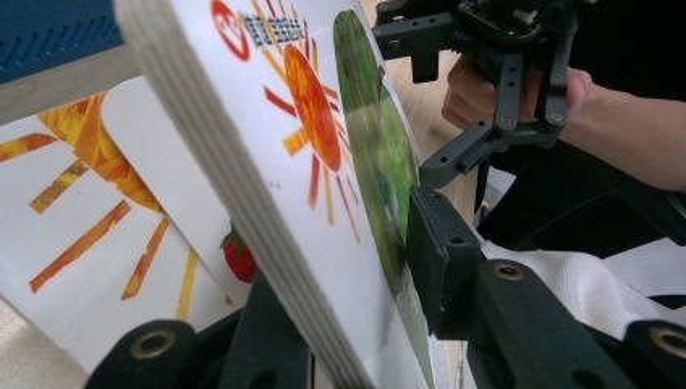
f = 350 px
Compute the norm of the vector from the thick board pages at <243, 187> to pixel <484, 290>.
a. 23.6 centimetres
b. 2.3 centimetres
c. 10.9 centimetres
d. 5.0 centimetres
d
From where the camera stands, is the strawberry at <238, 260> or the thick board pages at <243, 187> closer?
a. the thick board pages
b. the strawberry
a
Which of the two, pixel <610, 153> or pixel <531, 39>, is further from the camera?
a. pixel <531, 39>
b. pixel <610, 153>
b
